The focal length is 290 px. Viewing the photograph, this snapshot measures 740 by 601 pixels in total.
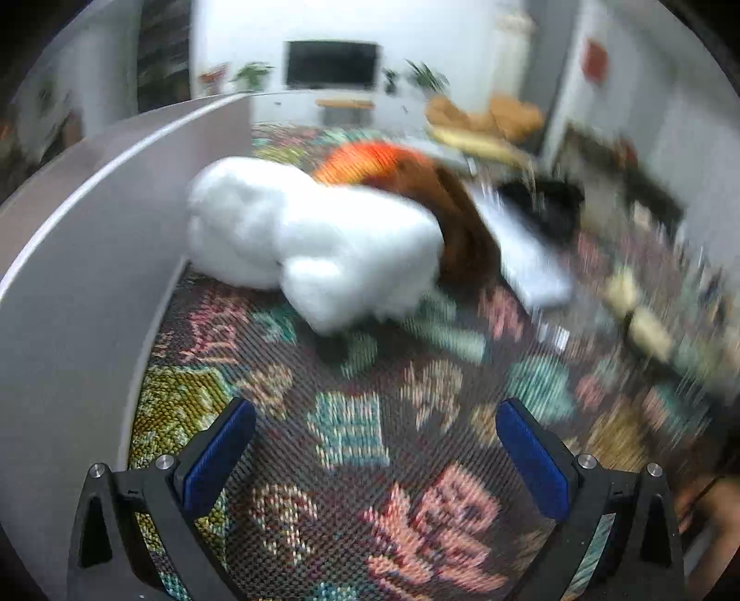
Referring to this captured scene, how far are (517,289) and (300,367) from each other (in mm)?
177

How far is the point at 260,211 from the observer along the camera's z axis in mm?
142

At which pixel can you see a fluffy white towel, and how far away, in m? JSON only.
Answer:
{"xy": [315, 241], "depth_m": 0.138}

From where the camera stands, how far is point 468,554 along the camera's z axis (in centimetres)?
9.4

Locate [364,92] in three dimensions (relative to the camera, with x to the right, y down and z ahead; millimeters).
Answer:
(-94, -2137, 2088)

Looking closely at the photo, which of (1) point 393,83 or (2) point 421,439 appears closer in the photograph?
(2) point 421,439

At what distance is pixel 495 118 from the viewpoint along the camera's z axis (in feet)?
5.889

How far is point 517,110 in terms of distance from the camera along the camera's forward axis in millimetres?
1659

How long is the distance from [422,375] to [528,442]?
0.081m

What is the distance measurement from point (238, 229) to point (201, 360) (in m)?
0.078

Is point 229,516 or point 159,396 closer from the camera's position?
point 229,516

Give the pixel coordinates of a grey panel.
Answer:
[79,259]

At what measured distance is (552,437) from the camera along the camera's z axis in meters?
0.077

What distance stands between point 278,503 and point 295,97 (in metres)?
2.998

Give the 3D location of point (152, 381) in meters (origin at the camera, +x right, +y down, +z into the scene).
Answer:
(-0.128, 0.036, 0.125)

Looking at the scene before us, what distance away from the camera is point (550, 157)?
1.952 meters

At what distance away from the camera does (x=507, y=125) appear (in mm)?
1706

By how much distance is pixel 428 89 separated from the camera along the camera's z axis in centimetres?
214.0

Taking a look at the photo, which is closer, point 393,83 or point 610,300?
point 610,300
